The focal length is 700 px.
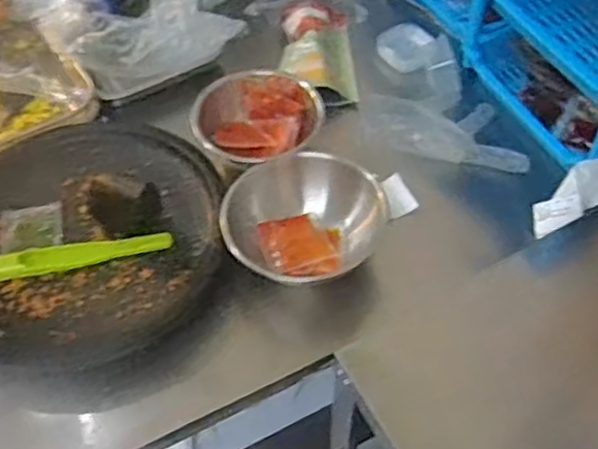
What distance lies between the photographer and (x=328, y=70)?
3.388 ft

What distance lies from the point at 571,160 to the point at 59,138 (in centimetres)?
67.2

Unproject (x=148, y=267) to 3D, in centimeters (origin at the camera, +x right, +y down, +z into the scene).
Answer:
(-17.2, 4.9, 83.7)

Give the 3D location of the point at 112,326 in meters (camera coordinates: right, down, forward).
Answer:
(-0.202, 0.111, 0.799)

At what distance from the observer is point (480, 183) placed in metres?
0.99

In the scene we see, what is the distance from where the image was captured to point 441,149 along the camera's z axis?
0.96m

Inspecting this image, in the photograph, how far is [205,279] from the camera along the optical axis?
33.24 inches

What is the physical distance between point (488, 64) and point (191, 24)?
1.452 feet

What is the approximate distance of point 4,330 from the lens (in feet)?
2.57

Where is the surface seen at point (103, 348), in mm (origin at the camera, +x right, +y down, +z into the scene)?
(-211, 134, 797)

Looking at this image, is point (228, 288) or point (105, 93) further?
point (105, 93)

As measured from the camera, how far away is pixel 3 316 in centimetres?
79.5

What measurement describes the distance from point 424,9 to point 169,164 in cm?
54.9

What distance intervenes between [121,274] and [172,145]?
0.20m

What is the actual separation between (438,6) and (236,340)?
670 mm

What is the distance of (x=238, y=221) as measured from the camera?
84.6cm

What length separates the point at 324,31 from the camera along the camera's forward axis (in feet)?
3.57

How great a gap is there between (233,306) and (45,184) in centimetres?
27.5

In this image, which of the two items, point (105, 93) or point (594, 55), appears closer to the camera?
point (594, 55)

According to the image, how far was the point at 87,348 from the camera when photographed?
0.79 metres

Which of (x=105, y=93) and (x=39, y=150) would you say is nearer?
(x=39, y=150)
